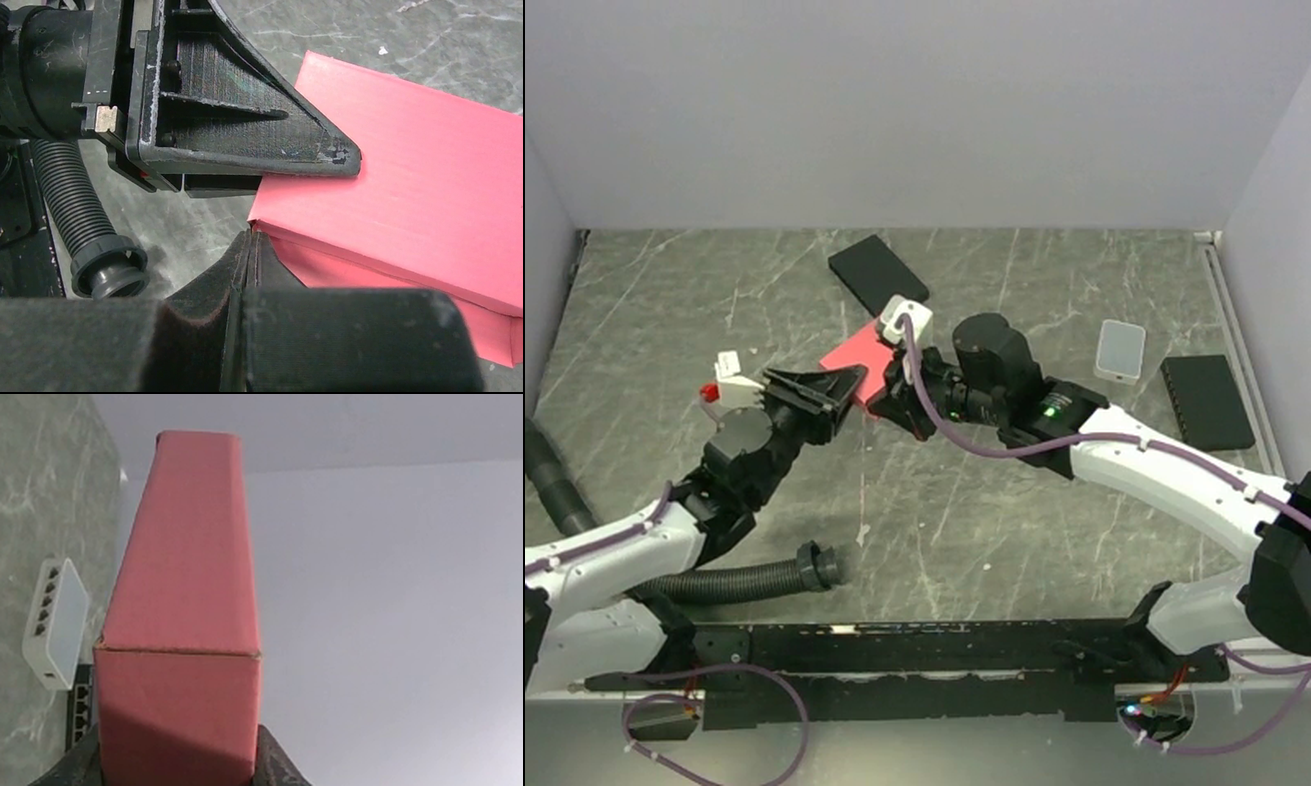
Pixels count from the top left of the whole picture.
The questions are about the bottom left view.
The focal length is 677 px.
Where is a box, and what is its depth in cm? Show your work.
Pixel: (180, 682)
Endpoints: (99, 731), (257, 721)
Apparent size = sqrt((257 - 99)^2 + (731 - 721)^2) = 158 px
Actual size ≈ 2.5 cm
Depth = focal length * actual size / apparent size = 677 * 2.5 / 158 = 10.7 cm
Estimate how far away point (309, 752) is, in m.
0.796
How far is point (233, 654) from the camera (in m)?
0.099
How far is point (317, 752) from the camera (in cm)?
79.5
